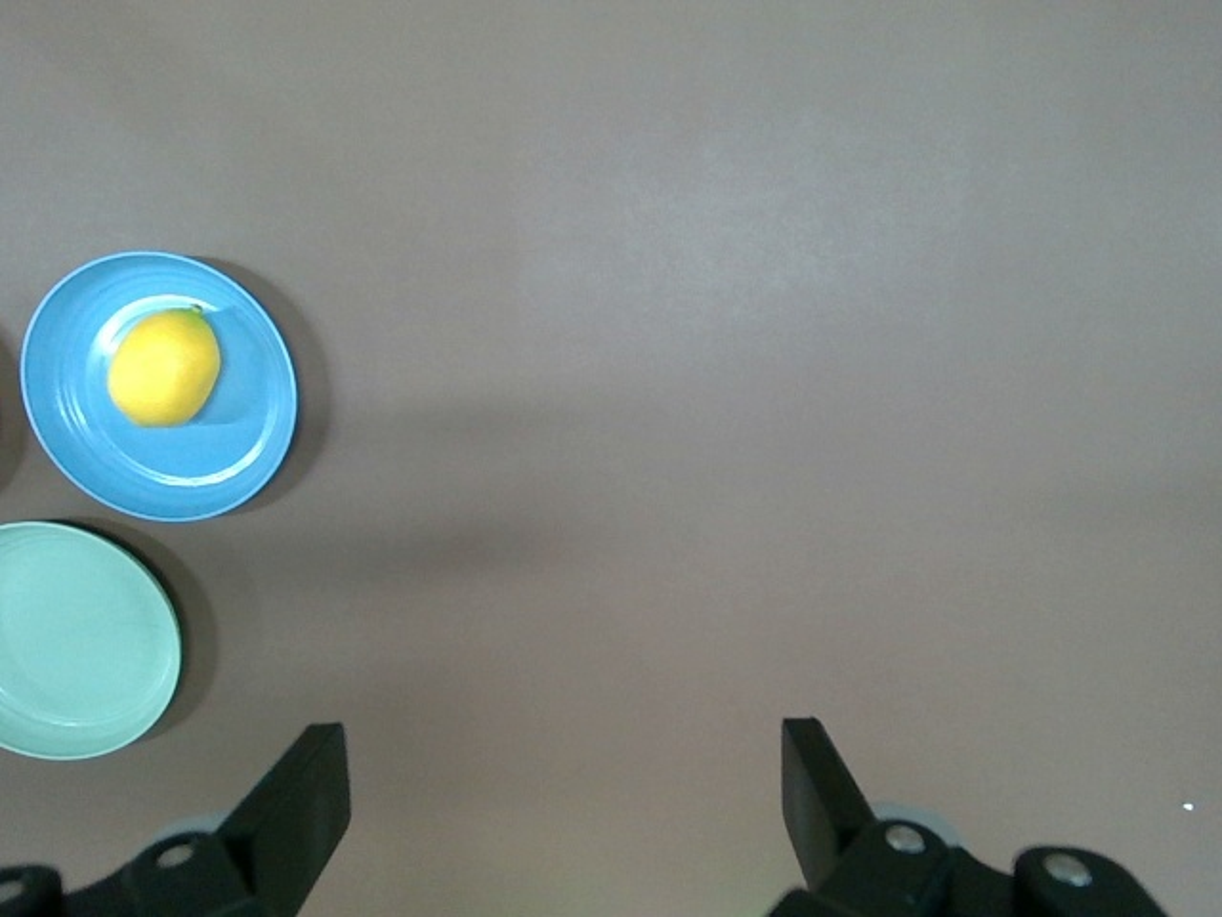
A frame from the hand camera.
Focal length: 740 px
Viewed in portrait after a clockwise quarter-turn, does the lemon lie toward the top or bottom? top
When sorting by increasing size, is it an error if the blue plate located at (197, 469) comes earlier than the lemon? yes
